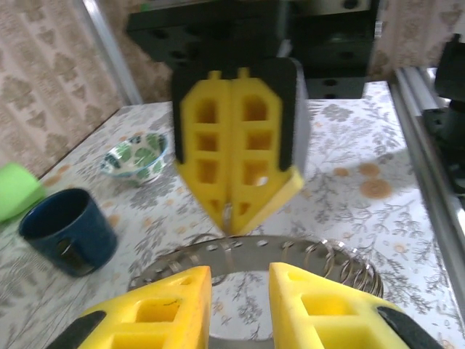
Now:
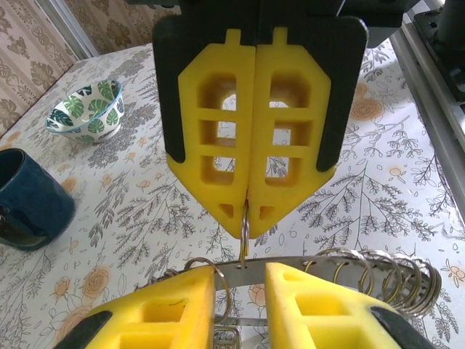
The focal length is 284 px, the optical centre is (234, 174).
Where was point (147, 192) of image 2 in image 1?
[182, 238]
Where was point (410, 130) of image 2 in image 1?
[414, 213]
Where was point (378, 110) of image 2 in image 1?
[387, 191]
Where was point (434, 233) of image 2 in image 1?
[429, 308]
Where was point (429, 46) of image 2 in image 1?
[434, 141]
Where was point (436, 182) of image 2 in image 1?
[433, 263]
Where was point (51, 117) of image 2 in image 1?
[105, 160]
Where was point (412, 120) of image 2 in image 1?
[416, 204]
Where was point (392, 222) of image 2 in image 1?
[394, 293]
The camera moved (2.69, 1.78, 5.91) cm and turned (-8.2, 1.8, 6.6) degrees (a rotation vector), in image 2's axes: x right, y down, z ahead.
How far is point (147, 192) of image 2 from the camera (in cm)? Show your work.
Same point in image 1: (182, 238)
Lens distortion: small
Corrected for the turn = (182, 238) rotated by (8.2, -1.8, -6.6) degrees = (179, 203)
Disparity in x = 179 - 147 = 32 px
Pixels from centre = 179 - 234 = -55 px
Depth = (focal length · move right - pixels from centre · move ahead) / disparity = (284 · 2.69 - (-55) · 5.91) / 32 = (763.96 - (-325.05)) / 32 = 1089.01 / 32 = 34.0 cm
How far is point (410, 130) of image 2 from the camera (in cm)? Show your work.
Same point in image 1: (414, 213)
Lens distortion: small
Corrected for the turn = (414, 213) rotated by (8.2, -1.8, -6.6) degrees = (402, 152)
Disparity in y = 152 - 130 = 22 px
Pixels from centre = 152 - 174 = -22 px
Depth = (focal length · move down - pixels from centre · move ahead) / disparity = (284 · 1.78 - (-22) · 5.91) / 22 = (505.52 - (-130.02)) / 22 = 635.54 / 22 = 28.9 cm
